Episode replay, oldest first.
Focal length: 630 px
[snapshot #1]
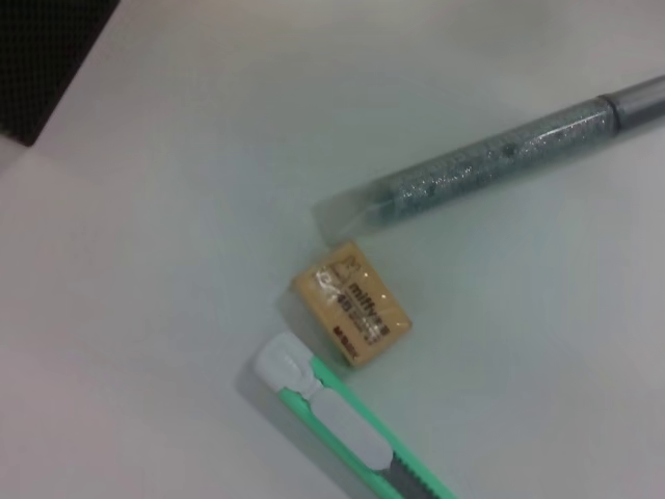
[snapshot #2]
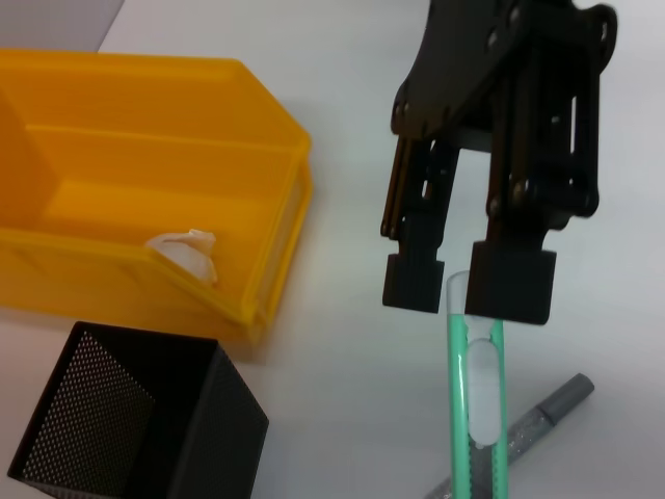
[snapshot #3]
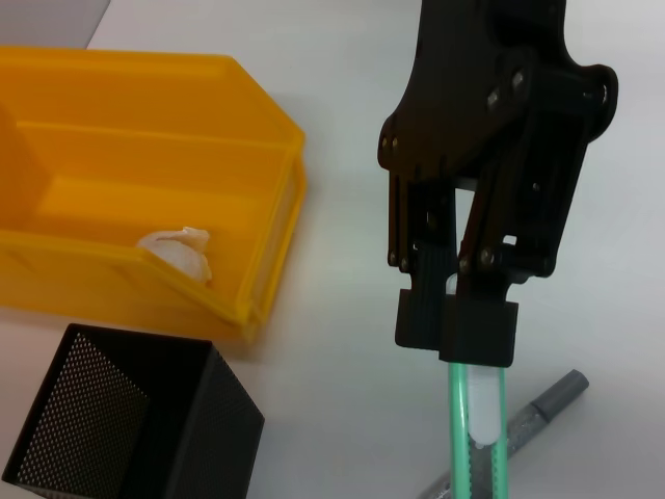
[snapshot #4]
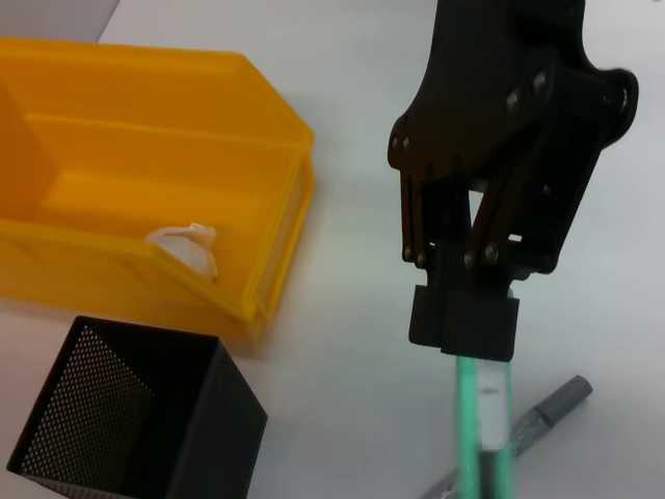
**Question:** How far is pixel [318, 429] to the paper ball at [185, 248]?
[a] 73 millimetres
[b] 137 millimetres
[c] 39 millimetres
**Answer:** [b] 137 millimetres

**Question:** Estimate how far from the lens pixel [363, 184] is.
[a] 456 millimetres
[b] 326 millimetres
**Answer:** [a] 456 millimetres

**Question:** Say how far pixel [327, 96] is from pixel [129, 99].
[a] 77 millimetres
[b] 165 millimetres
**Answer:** [b] 165 millimetres

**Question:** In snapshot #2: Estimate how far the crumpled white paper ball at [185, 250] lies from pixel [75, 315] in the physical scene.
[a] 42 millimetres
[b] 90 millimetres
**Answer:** [b] 90 millimetres

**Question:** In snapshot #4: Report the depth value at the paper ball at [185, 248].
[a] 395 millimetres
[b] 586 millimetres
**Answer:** [a] 395 millimetres

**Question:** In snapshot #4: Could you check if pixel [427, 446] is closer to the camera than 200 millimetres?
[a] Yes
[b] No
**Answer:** [b] No

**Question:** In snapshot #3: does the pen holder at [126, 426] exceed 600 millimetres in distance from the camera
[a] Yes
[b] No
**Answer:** [b] No

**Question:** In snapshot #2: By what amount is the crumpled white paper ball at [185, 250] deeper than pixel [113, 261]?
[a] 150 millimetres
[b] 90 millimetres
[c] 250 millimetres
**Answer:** [b] 90 millimetres

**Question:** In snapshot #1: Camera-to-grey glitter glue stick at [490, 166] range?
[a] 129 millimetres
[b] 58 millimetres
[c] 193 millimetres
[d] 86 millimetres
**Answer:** [c] 193 millimetres

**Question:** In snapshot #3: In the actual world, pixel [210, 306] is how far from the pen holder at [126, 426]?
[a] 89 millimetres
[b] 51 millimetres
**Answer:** [a] 89 millimetres

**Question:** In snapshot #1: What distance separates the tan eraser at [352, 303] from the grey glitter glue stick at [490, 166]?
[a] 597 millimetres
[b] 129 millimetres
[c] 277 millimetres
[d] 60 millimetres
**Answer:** [d] 60 millimetres

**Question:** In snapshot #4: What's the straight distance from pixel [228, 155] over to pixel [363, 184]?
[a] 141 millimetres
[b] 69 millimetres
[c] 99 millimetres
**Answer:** [c] 99 millimetres

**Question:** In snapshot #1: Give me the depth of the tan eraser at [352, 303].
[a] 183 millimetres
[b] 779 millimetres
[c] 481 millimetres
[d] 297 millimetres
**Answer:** [a] 183 millimetres

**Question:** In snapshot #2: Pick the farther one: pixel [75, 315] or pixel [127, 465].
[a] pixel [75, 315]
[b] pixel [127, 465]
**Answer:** [a] pixel [75, 315]

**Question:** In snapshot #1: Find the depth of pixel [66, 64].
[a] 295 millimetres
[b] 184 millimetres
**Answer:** [b] 184 millimetres

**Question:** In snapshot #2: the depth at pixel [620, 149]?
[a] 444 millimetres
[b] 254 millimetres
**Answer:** [a] 444 millimetres

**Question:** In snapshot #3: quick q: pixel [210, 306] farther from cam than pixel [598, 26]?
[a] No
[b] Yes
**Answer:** [a] No

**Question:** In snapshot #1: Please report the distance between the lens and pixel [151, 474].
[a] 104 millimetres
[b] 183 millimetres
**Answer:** [b] 183 millimetres

